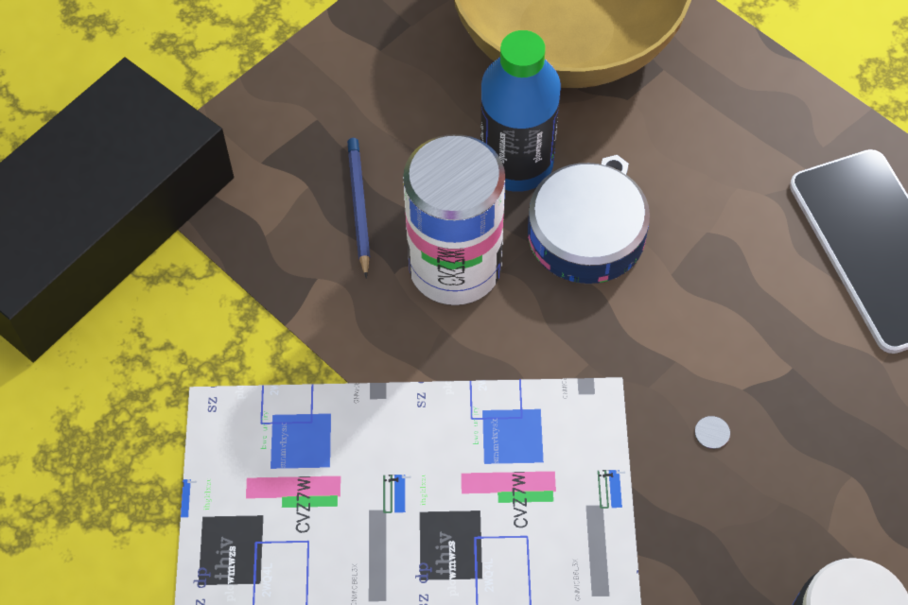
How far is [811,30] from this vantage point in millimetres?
1201

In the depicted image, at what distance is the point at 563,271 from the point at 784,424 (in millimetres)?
185

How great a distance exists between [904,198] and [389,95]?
390 millimetres

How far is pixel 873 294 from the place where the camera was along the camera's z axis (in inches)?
42.37

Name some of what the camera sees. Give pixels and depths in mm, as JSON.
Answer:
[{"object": "box", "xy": [98, 199], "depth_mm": 1051}, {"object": "can", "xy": [454, 218], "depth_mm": 979}]

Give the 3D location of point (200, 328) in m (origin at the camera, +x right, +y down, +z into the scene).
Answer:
(-0.178, 0.018, 1.078)

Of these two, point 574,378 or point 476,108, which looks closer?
point 574,378

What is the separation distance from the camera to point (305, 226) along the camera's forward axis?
111.6 cm

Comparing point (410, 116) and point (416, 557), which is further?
point (410, 116)

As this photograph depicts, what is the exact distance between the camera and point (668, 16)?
3.829 ft

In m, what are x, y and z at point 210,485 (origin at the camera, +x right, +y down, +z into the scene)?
(-0.161, 0.121, 1.019)

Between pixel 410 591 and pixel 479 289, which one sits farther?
pixel 479 289

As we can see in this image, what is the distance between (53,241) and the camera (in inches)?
40.77

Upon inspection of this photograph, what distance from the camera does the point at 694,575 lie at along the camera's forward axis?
987mm

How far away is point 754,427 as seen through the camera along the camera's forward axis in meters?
1.037

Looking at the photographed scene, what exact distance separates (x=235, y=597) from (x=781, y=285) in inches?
17.16

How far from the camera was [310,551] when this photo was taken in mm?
996

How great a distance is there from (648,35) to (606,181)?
151 millimetres
